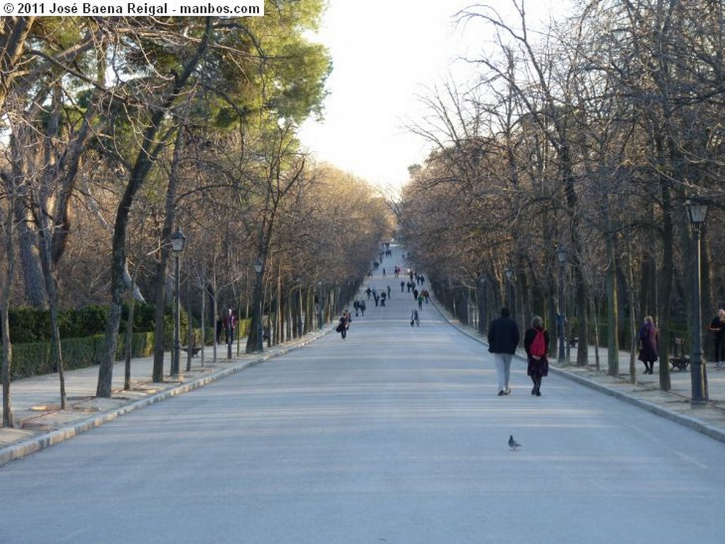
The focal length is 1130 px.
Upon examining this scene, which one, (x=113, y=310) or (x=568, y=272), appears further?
(x=568, y=272)

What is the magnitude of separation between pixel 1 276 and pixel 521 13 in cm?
1551

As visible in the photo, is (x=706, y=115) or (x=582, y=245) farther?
(x=582, y=245)

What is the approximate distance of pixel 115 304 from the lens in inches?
870

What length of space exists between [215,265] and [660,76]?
23378 millimetres

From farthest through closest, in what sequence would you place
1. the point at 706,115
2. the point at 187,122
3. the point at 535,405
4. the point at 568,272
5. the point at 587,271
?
1. the point at 568,272
2. the point at 587,271
3. the point at 535,405
4. the point at 706,115
5. the point at 187,122

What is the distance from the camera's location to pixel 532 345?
76.4 feet

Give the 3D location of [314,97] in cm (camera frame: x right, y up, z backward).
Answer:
(-109, 398, -2561)

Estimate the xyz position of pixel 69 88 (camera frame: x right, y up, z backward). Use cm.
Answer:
(-607, 381, -2330)

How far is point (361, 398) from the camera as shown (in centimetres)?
2211

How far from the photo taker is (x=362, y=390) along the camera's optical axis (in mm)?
24266

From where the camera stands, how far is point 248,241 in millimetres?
48125

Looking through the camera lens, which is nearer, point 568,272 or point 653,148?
point 653,148

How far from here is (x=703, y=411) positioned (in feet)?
60.7

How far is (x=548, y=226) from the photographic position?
121ft

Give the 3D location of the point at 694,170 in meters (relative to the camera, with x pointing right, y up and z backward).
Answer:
(6.13, 1.87, -20.80)

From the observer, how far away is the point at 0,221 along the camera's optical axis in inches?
725

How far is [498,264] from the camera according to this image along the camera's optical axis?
197 feet

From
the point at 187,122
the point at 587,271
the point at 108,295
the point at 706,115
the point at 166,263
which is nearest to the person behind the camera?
the point at 187,122

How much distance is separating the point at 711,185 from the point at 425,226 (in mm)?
34795

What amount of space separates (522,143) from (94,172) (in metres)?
13.8

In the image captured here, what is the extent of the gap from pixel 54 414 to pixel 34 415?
411 millimetres

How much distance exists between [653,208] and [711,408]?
31.2ft
